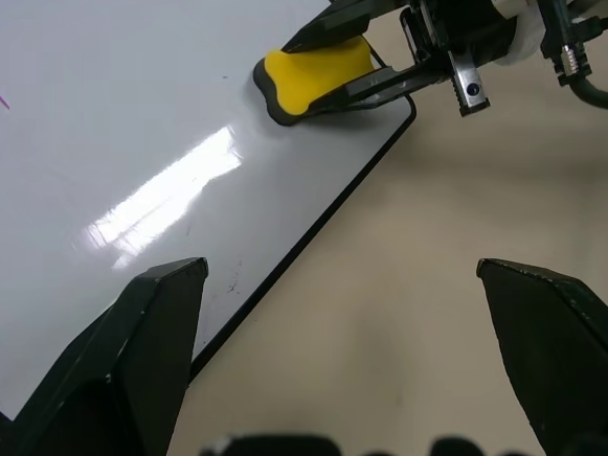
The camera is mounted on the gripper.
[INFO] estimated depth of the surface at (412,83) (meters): 0.21
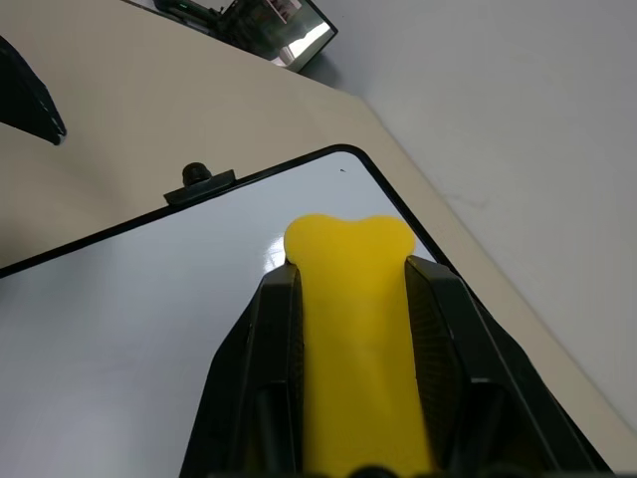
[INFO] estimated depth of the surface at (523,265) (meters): 0.57
